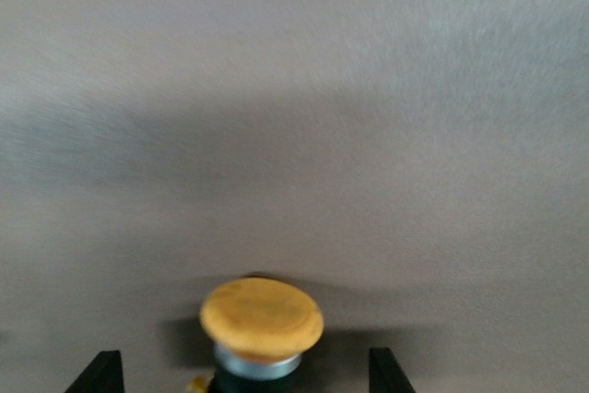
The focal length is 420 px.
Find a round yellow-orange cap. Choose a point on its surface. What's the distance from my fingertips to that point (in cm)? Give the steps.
Where the fingertips would meet: at (246, 357), depth ≈ 16.4 cm
Round yellow-orange cap: at (263, 319), depth ≈ 13.0 cm
Ahead = object depth - fingertip depth = 13.0 - 16.4 = -3.4 cm
Right of the fingertips ≈ 0.7 cm
Down from the fingertips ≈ -2.4 cm
Distance = sqrt(ahead^2 + right^2 + down^2) = sqrt((-3.4)^2 + 0.7^2 + (-2.4)^2) = 4.2 cm
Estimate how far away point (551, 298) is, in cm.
14.7
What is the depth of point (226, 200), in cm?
15.0
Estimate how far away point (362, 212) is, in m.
0.146
